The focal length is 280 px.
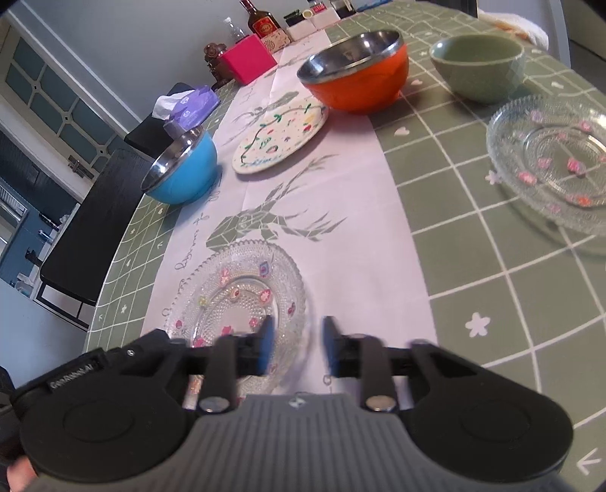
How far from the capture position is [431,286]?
0.151 meters

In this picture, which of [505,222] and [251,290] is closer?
[505,222]

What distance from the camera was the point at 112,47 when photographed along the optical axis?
815 millimetres

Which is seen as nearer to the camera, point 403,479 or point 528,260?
point 403,479

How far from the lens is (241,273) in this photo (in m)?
0.214

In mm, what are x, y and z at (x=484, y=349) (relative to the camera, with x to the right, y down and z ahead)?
(94, 48, 116)

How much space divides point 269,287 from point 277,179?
15.2 cm

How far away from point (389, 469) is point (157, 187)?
38.5 cm

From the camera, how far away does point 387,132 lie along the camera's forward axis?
0.821 ft

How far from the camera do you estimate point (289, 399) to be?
58 millimetres

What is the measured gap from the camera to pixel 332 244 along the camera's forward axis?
0.685ft

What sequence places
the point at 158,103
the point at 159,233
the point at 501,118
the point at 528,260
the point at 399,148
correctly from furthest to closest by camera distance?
1. the point at 158,103
2. the point at 159,233
3. the point at 399,148
4. the point at 501,118
5. the point at 528,260

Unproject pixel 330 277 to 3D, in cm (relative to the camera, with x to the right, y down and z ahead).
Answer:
(2.2, 1.6, 19.3)

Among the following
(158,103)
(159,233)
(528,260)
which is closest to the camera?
(528,260)

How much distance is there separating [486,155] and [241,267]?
0.212 m

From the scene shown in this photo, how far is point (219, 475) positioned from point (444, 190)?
205 millimetres

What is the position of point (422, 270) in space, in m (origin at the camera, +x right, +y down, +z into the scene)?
(0.075, 0.010, 0.160)

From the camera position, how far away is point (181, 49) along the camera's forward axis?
884 mm

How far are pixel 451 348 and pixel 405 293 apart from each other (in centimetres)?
4.4

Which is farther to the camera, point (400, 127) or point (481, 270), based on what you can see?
point (400, 127)

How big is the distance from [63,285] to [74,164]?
173.2 centimetres

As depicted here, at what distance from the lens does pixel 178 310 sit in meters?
0.223

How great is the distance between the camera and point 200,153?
1.137 feet
